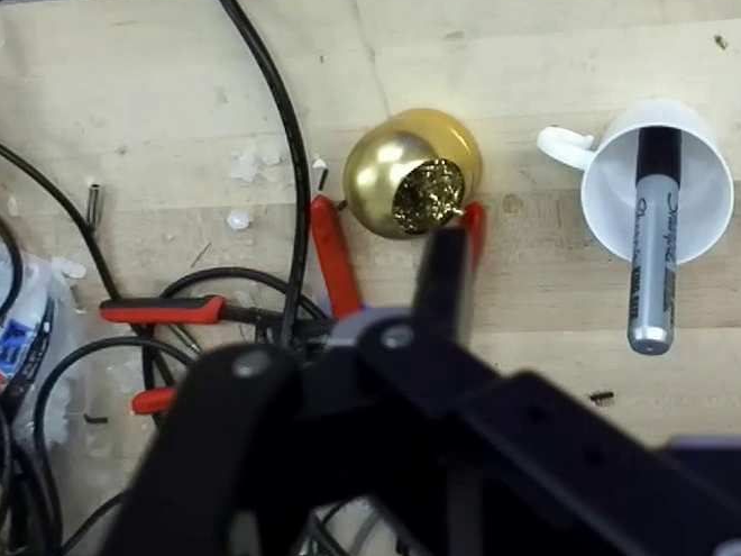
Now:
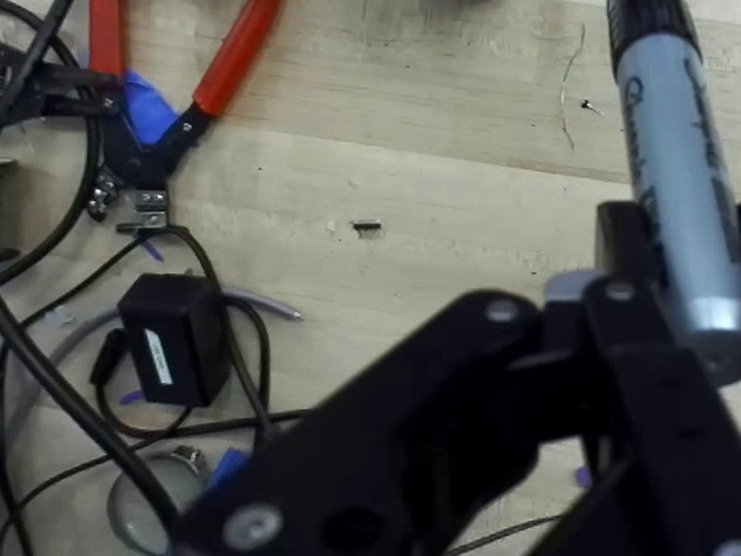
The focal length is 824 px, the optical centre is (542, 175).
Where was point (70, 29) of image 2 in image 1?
[307, 282]
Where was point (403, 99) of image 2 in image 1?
[610, 288]
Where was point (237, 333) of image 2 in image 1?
hidden
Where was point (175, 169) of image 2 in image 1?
hidden
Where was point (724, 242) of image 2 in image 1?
moved
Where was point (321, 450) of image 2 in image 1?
on the gripper
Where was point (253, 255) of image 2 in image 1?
hidden
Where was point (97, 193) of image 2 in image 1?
hidden
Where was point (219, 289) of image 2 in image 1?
hidden
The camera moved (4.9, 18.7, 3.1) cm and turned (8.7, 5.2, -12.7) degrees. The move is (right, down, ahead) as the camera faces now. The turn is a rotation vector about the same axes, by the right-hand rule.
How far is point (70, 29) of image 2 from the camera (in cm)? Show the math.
Same point in image 1: (307, 282)
Lens distortion: small
Without the rotation = (307, 282) rotated by (-8.7, -5.2, 12.7) degrees = (183, 350)
Disparity in y = 350 - 29 = 321 px
Pixels from centre = 350 - 175 = 175 px
Depth = (focal length · move down - pixels from centre · move ahead) / disparity = (824 · 18.7 - 175 · 3.1) / 321 = (15408.8 - 542.5) / 321 = 14866.3 / 321 = 46.3 cm
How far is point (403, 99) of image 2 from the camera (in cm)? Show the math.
Same point in image 1: (610, 288)
Lens distortion: small
Without the rotation = (610, 288) rotated by (-8.7, -5.2, 12.7) degrees = (495, 422)
Disparity in y = 422 - 99 = 323 px
Pixels from centre = 422 - 175 = 247 px
Depth = (focal length · move down - pixels from centre · move ahead) / disparity = (824 · 18.7 - 247 · 3.1) / 323 = (15408.8 - 765.7) / 323 = 14643.1 / 323 = 45.3 cm
